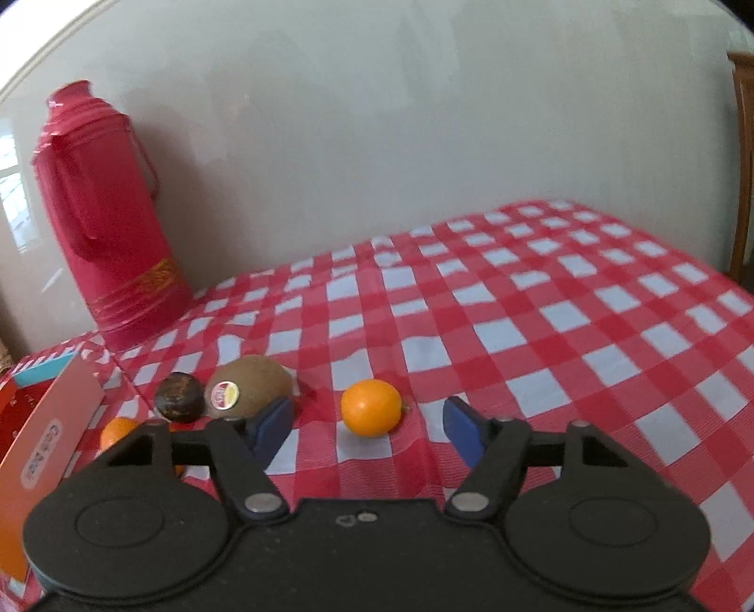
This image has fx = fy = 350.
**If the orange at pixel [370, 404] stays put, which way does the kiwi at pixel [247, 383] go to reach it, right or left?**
right

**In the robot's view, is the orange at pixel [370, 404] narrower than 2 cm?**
No

